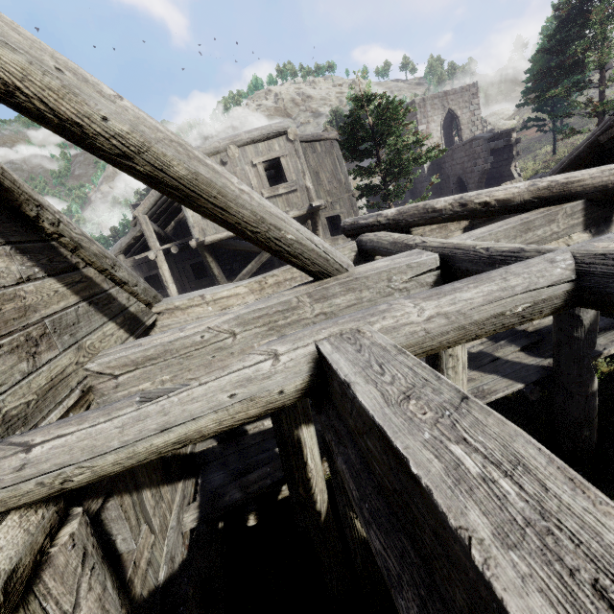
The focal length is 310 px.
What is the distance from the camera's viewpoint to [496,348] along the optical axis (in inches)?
257

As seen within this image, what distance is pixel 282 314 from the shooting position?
345 cm

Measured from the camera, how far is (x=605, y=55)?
1578 cm

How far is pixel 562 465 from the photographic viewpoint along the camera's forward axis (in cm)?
88

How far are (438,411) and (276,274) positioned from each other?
4945 mm

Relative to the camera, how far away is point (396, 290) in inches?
143

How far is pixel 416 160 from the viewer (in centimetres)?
1445

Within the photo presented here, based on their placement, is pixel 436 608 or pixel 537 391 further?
pixel 537 391

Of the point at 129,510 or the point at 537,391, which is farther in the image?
the point at 537,391

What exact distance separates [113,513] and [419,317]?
12.5 ft

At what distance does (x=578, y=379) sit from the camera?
4957 millimetres

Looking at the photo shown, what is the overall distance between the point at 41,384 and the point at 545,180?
250 inches

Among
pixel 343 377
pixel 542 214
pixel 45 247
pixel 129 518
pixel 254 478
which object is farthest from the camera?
pixel 254 478

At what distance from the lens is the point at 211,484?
546 centimetres

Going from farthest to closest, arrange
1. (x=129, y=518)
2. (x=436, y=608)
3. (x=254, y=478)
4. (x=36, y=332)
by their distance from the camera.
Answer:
(x=254, y=478) → (x=129, y=518) → (x=36, y=332) → (x=436, y=608)

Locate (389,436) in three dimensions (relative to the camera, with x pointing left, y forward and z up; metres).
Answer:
(-0.31, 1.16, -0.49)

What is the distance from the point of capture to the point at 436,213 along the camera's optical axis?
5406 mm

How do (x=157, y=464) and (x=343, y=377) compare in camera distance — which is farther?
(x=157, y=464)

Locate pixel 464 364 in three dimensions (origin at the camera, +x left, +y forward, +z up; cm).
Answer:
(-218, 425, -79)

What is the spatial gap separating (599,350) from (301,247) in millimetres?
6192

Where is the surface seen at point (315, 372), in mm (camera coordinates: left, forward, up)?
(-53, 1980, -424)

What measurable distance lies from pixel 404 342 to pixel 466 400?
85 cm

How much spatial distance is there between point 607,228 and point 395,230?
10.2ft
